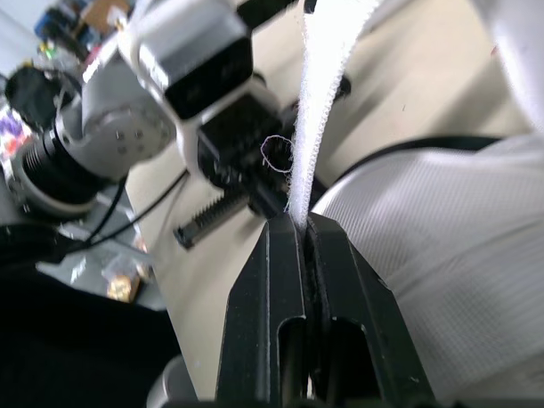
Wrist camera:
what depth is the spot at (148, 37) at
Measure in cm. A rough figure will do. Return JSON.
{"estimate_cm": 13}
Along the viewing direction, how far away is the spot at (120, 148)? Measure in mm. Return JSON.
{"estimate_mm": 227}
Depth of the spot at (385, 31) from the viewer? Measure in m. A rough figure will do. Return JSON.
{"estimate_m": 0.26}
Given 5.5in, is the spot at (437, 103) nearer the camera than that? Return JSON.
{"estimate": false}
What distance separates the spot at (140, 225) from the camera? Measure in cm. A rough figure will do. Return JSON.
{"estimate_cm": 38}
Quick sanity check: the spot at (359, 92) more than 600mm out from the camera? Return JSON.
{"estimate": false}
